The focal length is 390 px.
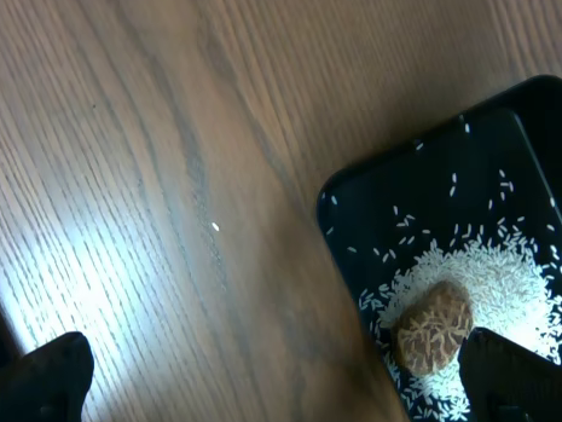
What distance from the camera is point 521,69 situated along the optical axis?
285 millimetres

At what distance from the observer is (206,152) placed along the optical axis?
0.255 m

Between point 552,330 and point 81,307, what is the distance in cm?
33.1

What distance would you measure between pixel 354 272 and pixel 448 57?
0.166 meters

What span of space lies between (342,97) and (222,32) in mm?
90

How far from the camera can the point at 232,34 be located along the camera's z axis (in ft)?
0.840

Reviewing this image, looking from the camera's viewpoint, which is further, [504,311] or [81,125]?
[504,311]

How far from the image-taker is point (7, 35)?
9.37 inches

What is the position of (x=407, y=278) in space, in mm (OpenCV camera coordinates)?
(88, 47, 272)

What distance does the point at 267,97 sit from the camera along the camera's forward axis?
10.23 inches

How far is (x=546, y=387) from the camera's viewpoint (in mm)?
68

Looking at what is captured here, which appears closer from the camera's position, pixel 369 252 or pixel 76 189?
pixel 76 189

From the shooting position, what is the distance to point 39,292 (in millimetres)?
242

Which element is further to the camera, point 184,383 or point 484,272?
point 484,272

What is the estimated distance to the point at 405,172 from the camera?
10.74 inches

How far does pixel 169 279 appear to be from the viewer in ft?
0.830

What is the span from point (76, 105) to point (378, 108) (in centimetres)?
19.7

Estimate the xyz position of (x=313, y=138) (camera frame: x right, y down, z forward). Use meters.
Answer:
(0.022, -0.049, 0.264)

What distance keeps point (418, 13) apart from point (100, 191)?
0.246 meters

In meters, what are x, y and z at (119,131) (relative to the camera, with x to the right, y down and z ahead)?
(-0.103, -0.051, 0.248)

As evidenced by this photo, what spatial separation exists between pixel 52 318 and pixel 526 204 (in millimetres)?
332
